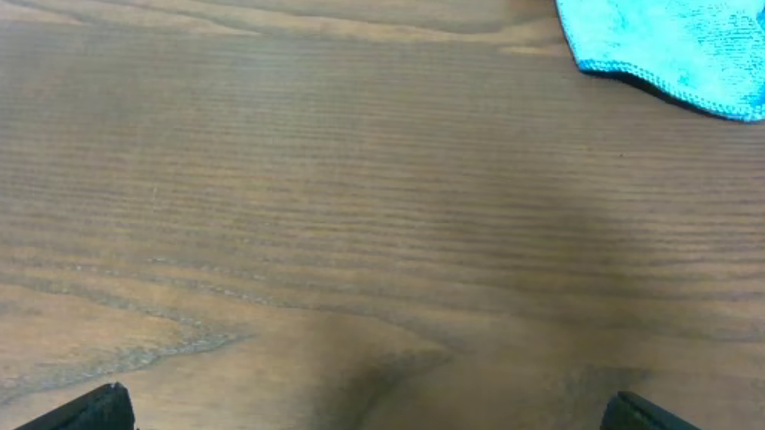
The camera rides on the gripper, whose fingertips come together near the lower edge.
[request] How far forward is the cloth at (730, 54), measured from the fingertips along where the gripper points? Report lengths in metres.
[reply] Roughly 0.202 metres.
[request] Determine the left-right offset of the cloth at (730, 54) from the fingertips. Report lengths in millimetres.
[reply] Right by 192 millimetres.
